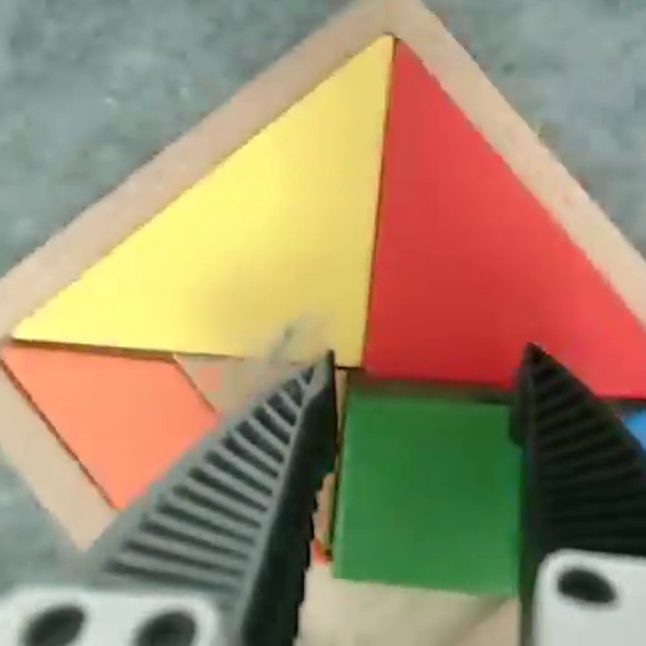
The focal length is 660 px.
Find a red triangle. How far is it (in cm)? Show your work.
Position in the image: (477, 275)
Opposite edges: (365, 368), (547, 215)
Size in pixels = √((547 − 365)² + (368 − 215)²) = 238 px
Actual size ≈ 4.8 cm
Distance from the camera = focal length × actual size ÷ size in pixels = 660 × 4.8 ÷ 238 = 13.3 cm
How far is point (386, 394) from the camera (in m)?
0.129
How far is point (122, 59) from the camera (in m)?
0.143
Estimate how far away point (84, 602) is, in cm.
7.1
